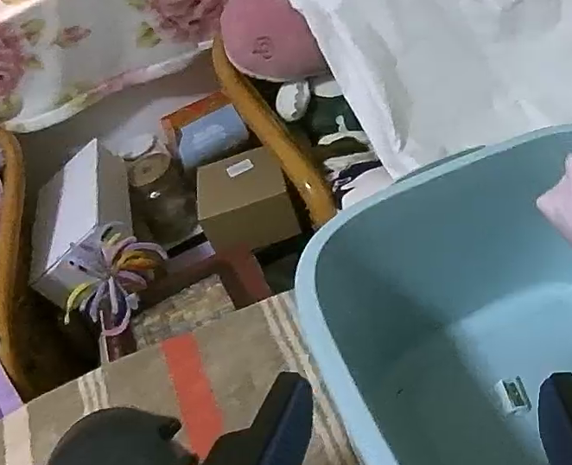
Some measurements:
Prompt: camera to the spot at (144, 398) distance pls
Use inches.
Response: Maybe 17.5 in.

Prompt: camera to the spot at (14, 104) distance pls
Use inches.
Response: Maybe 34.9 in.

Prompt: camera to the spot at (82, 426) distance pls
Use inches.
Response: Maybe 7.7 in.

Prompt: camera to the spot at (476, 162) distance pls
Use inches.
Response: Maybe 12.4 in.

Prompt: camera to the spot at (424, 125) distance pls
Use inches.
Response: Maybe 24.4 in.

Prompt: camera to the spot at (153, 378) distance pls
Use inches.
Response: Maybe 18.1 in.

